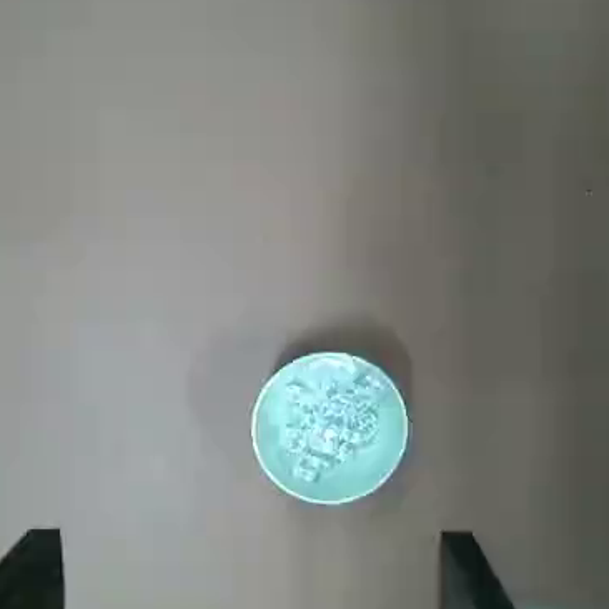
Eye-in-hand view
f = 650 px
Does reaching the small teal bowl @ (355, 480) mean moving the hand left or right?
[A] left
[B] right
-> B
Advance the TCP 20cm along its approach direction: would it remain short of the small teal bowl?
[A] Yes
[B] No
-> A
